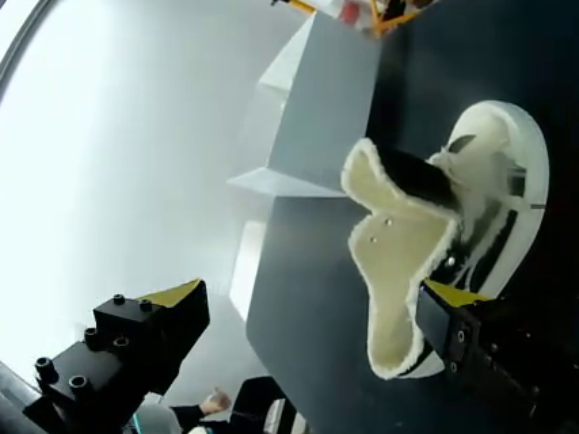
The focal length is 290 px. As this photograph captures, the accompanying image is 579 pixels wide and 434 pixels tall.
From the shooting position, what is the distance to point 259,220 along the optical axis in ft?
5.376

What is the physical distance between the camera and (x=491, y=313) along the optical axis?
6.6 cm

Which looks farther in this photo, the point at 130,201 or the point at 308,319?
the point at 130,201

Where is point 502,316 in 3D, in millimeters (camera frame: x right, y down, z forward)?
(61, 32, 64)

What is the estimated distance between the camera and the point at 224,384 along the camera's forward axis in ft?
5.045

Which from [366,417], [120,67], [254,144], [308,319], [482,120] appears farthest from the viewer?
[120,67]

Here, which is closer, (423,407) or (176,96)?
(423,407)

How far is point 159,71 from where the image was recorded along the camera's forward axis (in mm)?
1384

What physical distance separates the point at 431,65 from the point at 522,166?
0.234m

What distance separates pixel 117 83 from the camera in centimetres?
129.4

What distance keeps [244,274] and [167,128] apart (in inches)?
34.94

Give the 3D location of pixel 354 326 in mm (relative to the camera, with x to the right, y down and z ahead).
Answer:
(81, 143, 347)

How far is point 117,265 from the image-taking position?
53.25 inches

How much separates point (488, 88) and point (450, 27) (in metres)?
0.135

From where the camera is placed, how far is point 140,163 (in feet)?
4.553

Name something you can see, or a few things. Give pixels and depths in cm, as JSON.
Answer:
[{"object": "raised tongue", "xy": [388, 257], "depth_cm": 22.2}]

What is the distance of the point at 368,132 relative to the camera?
16.70 inches

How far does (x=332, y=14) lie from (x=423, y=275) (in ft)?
7.548
